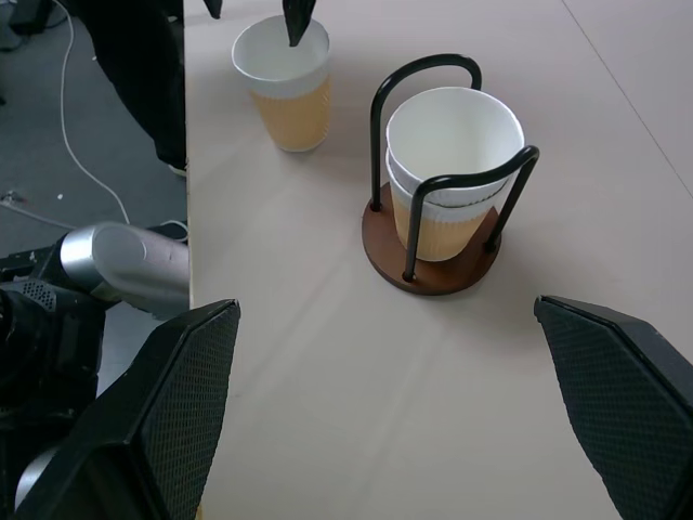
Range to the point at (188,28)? 46.7 cm
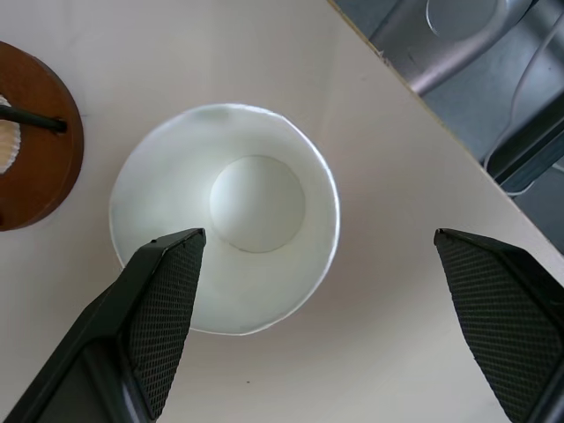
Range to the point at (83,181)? 20.8 cm
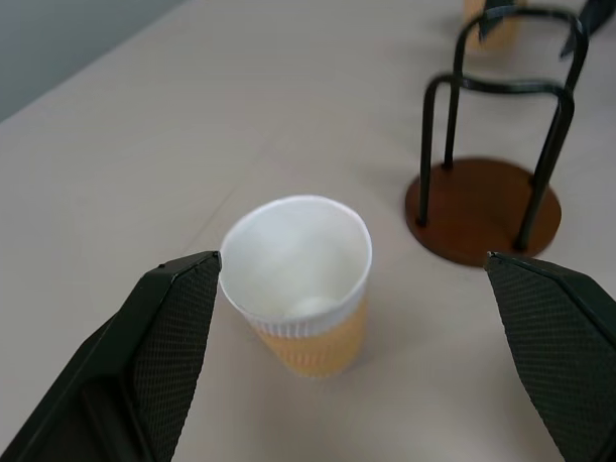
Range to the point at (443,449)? 19.4 cm
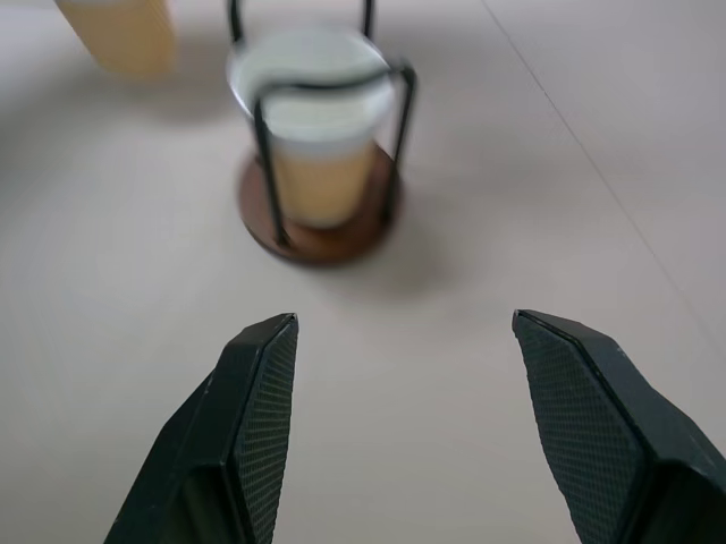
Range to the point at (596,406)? 6.8 cm
